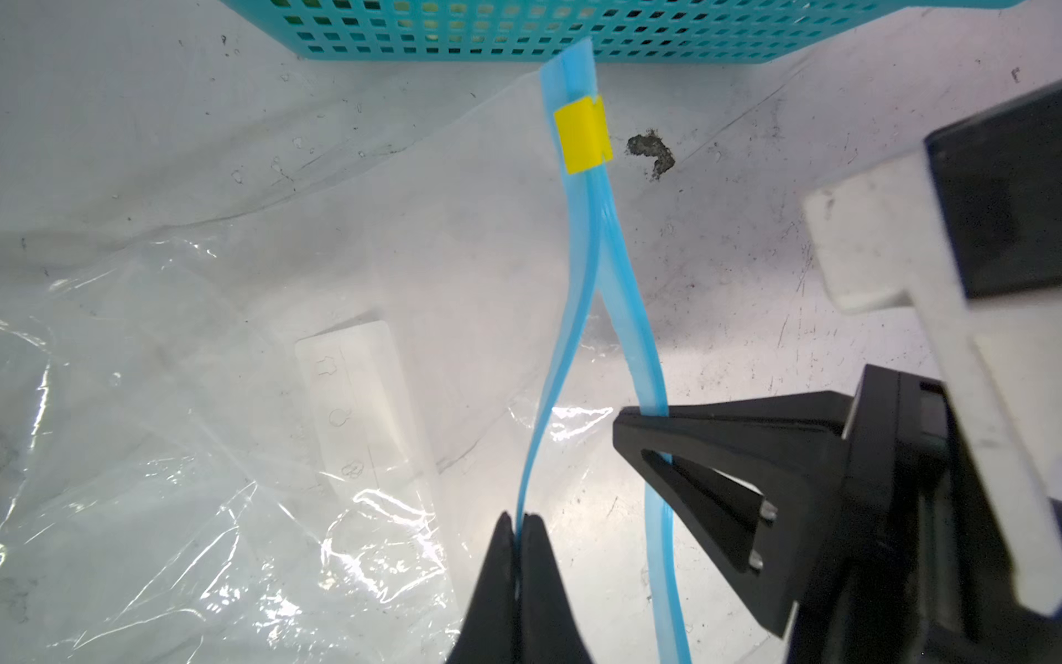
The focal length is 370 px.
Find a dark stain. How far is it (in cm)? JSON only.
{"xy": [651, 152], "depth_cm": 22.6}
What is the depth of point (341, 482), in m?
0.20
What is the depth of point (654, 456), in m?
0.15
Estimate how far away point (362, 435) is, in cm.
20.2
